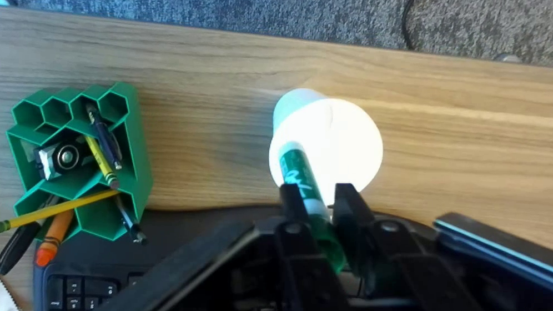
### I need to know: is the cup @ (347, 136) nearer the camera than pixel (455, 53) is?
Yes

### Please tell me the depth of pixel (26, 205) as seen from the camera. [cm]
34.0 centimeters

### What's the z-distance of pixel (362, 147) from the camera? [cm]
32.4 centimeters

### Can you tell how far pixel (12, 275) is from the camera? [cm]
45.4 centimeters

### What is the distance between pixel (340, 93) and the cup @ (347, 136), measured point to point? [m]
0.109 meters

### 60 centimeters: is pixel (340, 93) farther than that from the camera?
No

